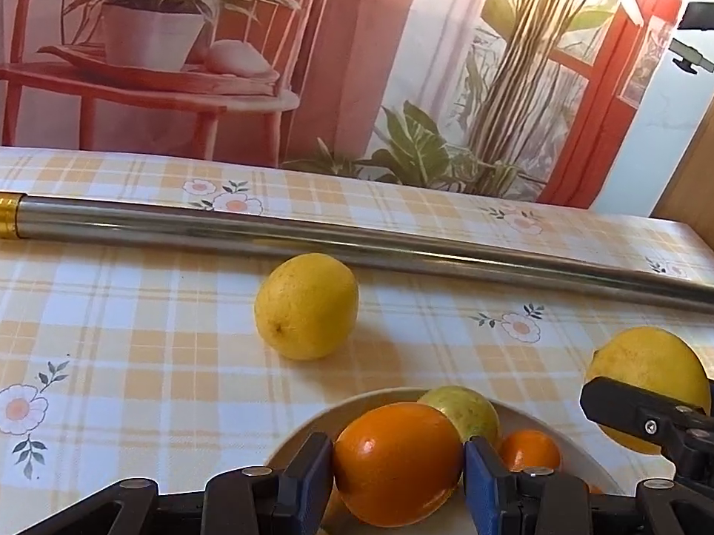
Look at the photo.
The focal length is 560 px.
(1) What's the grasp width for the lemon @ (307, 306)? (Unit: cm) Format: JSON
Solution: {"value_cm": 5.3}
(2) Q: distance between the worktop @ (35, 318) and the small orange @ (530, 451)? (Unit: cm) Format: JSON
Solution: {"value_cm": 27.6}
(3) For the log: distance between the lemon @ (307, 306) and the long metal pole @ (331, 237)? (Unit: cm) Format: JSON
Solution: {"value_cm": 9.6}
